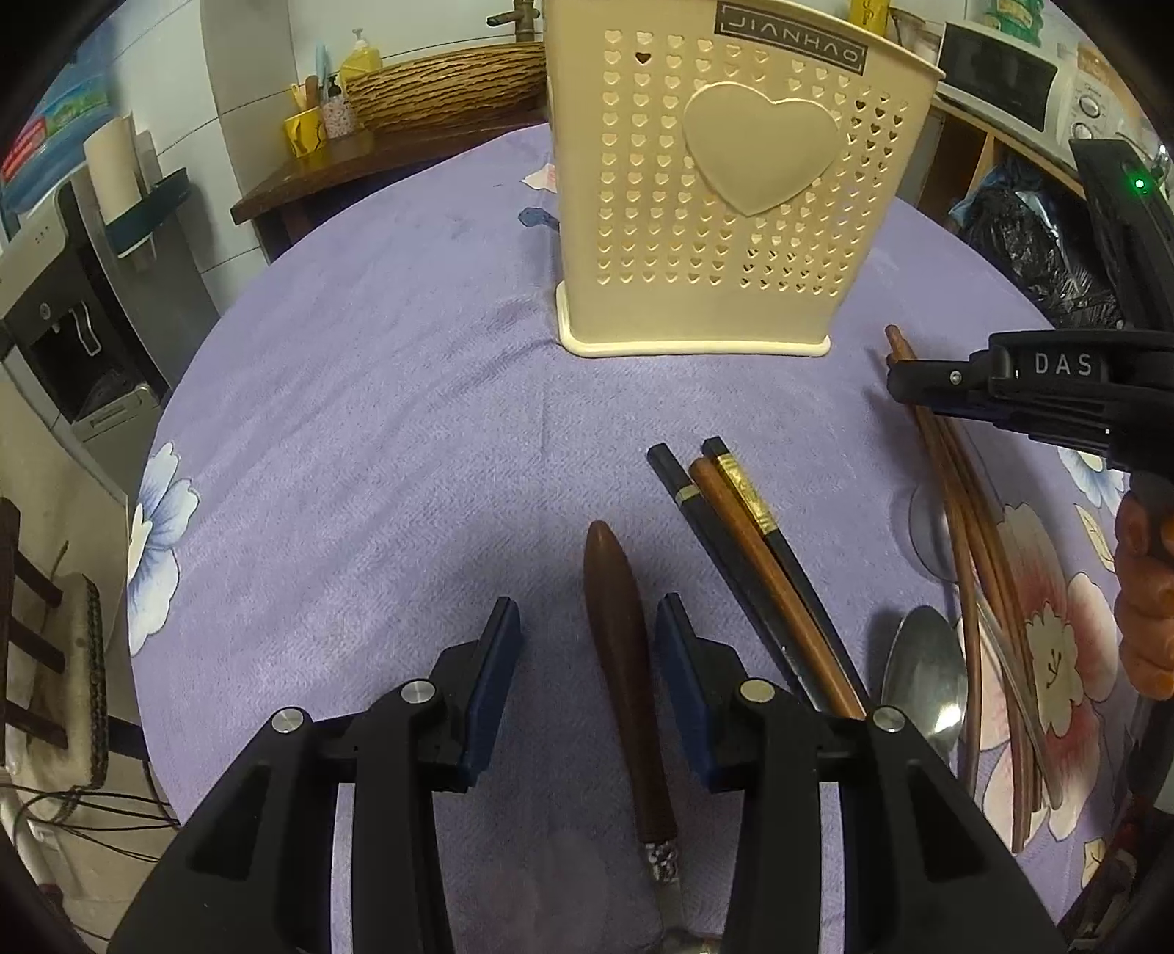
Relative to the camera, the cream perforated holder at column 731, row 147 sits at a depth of 0.105 metres.
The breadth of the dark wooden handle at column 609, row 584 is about 0.012 metres.
